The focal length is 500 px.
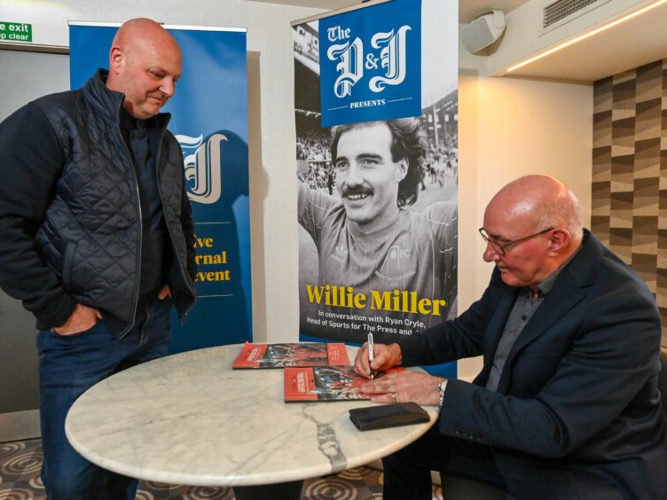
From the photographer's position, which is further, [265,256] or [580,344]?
[265,256]

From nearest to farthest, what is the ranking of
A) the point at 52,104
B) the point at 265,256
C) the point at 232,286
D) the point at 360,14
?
the point at 52,104
the point at 360,14
the point at 232,286
the point at 265,256

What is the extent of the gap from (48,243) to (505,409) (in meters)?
1.32

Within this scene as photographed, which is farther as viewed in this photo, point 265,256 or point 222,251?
point 265,256

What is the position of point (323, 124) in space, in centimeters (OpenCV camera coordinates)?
(-5, -66, 263)

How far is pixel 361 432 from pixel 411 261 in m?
1.41

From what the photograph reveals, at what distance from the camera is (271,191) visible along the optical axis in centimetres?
342

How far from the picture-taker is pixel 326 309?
2707 millimetres

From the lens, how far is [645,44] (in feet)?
10.1

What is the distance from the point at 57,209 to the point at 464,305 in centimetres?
302

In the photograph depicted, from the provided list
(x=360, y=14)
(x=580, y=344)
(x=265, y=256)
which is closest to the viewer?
(x=580, y=344)

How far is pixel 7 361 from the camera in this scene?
3.08m

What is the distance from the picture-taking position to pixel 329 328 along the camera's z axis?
2705mm

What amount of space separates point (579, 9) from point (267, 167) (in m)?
2.10

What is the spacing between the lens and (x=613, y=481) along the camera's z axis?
3.95 feet

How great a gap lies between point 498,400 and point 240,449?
0.62m

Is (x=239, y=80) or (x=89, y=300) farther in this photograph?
(x=239, y=80)

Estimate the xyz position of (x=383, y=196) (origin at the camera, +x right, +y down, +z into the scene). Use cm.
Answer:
(25, -27, 248)

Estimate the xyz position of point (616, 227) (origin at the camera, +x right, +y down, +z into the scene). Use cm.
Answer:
(220, -18, 386)

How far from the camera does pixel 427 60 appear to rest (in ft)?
7.60

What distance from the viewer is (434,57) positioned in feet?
7.55

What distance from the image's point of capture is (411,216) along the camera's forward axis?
7.97 feet

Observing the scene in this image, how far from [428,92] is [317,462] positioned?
184cm
